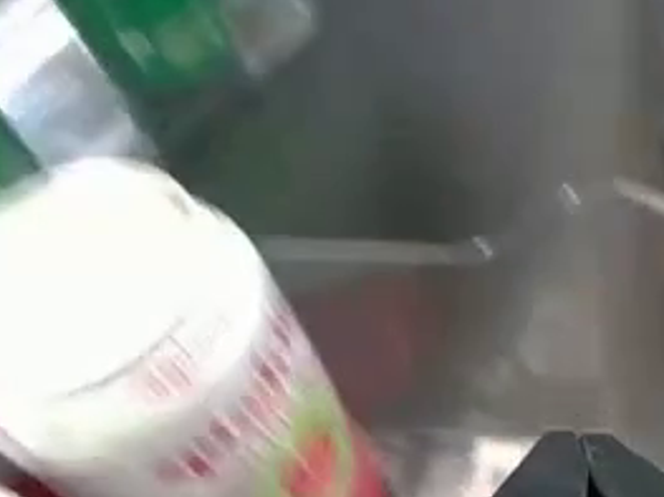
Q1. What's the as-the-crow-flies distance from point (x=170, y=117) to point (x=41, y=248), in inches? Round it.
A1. 10 inches

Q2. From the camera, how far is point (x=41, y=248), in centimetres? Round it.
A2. 17 centimetres

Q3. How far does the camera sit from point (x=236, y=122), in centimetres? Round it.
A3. 40 centimetres

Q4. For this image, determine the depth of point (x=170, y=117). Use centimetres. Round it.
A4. 42 centimetres

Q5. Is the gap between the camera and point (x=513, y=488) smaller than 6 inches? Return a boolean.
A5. True

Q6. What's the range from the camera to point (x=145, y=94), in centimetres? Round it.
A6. 43 centimetres

